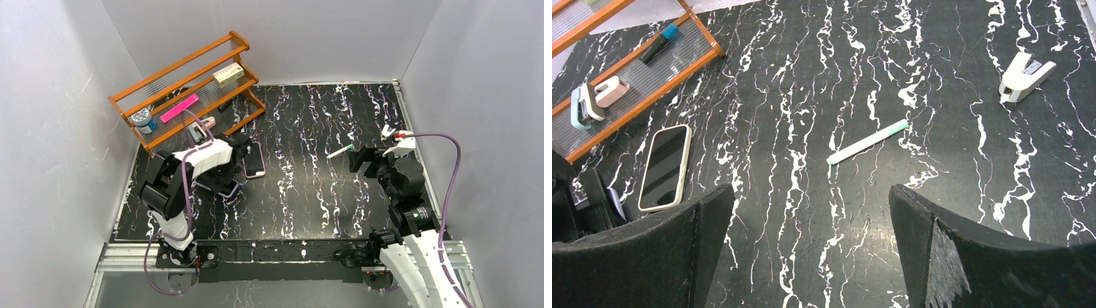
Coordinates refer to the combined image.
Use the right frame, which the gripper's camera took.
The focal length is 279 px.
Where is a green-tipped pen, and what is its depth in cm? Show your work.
Location: (866, 143)
Edge pixels: (827, 163), (907, 122)
Size in the image = √((907 - 827)² + (163 - 122)²) = 90 px
Physical size ≈ 12.4 cm
Distance from the camera = focal length × physical size / size in the image = 279 × 12.4 / 90 = 38.4 cm
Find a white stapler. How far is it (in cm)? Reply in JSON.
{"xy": [1026, 77], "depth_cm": 34.2}
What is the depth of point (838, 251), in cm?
34.3
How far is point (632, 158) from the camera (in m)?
0.51
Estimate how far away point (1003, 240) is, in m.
0.07
